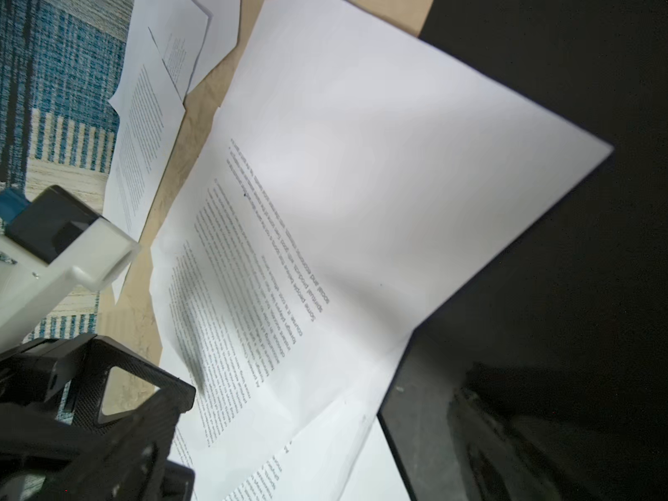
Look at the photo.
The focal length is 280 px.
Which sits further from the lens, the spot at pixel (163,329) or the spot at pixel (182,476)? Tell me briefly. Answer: Probably the spot at pixel (163,329).
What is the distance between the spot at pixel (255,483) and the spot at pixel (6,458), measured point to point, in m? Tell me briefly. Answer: About 0.122 meters apart.
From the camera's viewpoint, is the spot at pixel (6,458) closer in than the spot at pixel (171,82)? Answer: yes
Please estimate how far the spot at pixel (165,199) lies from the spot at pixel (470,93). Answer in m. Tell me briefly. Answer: Close to 0.291 meters.
